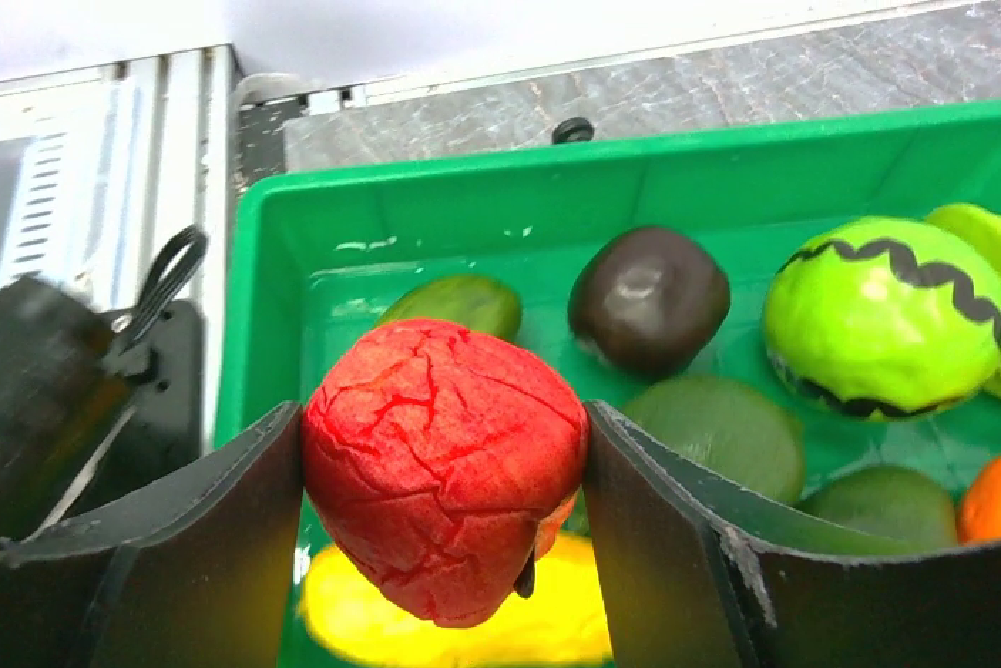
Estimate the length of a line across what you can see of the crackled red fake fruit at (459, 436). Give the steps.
Real size ≈ 5.7 cm
Opposite edges: (353, 562), (530, 352)
Apparent size = √((530 − 353)² + (562 − 352)²) = 275 px
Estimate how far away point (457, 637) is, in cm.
20.3
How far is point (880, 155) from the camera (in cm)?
28.3
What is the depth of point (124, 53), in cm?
41.9
